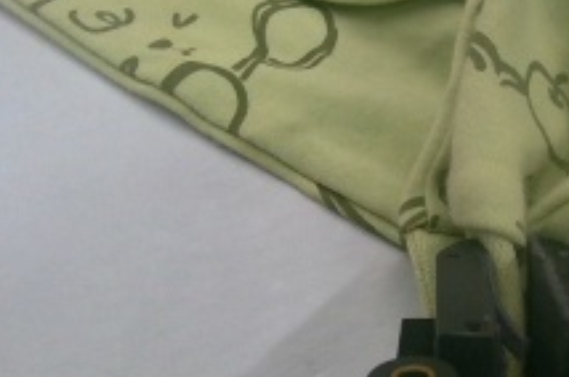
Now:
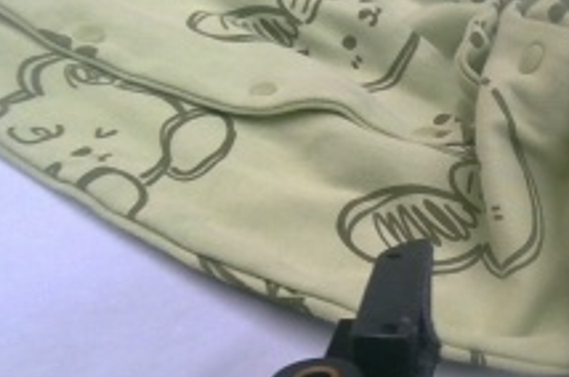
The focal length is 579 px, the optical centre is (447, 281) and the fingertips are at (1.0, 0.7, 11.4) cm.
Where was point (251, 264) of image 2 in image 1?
[380, 204]
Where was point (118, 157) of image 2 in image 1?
[205, 51]
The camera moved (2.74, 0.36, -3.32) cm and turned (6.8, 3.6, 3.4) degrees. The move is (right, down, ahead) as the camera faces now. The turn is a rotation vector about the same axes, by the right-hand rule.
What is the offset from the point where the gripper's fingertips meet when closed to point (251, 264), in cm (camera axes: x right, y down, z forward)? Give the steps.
Same point in image 1: (380, 204)
Lens distortion: small
Corrected for the turn = (380, 204) rotated by (-6.8, -3.6, -3.4) degrees = (341, 278)
Parallax in x = 341 − 251 = 90 px
Pixels from centre = 341 − 447 = -106 px
Depth = (focal length × move right − pixels from centre × move ahead) / parallax = (579 × 2.74 − (-106) × (-3.32)) / 90 = (1586.46 − 351.92) / 90 = 1234.54 / 90 = 13.7 cm
Right of the camera = (x − centre x) × depth / focal length = (251 − 447) × 13.7 / 579 = -4.6 cm
Down from the camera = (y − centre y) × depth / focal length = (264 − 281) × 13.7 / 579 = -0.4 cm
Offset = (right, down, depth) − fingertips = (-4.6, -0.4, 13.7) − (1.0, 0.7, 11.4) = (-5.6, -1.1, 2.3) cm
Is that point where the fingertips would close? no
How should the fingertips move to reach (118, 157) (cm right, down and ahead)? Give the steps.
Same point in image 1: (205, 51)
Lens distortion: small
Corrected for the turn = (205, 51) rotated by (-6.8, -3.6, -3.4) degrees = (160, 137)
Parallax in x = 160 − 118 = 42 px
Pixels from centre = 160 − 447 = -287 px
Depth = (focal length × move right − pixels from centre × move ahead) / parallax = (579 × 2.74 − (-287) × (-3.32)) / 42 = (1586.46 − 952.84) / 42 = 633.62 / 42 = 15.1 cm
Right of the camera = (x − centre x) × depth / focal length = (118 − 447) × 15.1 / 579 = -8.6 cm
Down from the camera = (y − centre y) × depth / focal length = (157 − 281) × 15.1 / 579 = -3.2 cm
Offset = (right, down, depth) − fingertips = (-8.6, -3.2, 15.1) − (1.0, 0.7, 11.4) = (-9.6, -3.9, 3.7) cm
Is that point where the fingertips would close? no
